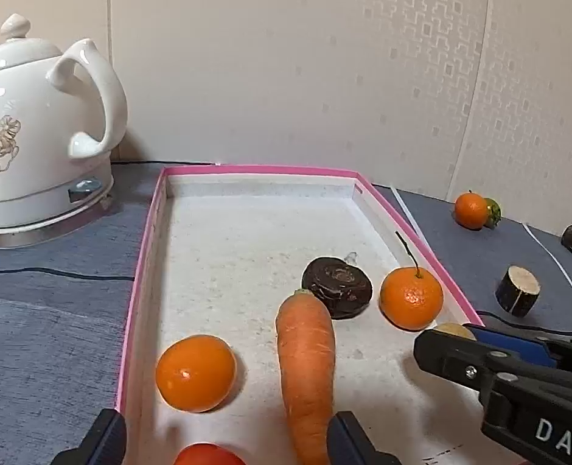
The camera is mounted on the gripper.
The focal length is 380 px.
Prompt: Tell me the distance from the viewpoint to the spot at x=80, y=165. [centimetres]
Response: Depth: 26.3 cm.

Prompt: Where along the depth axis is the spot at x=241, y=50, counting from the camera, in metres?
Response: 0.350 m or so.

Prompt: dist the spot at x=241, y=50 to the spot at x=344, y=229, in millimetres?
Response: Estimated: 207 mm.

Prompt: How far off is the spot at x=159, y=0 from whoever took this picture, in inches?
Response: Looks like 12.5 in.

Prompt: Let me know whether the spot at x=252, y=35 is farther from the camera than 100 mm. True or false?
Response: true

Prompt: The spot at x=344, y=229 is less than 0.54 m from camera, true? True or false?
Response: true

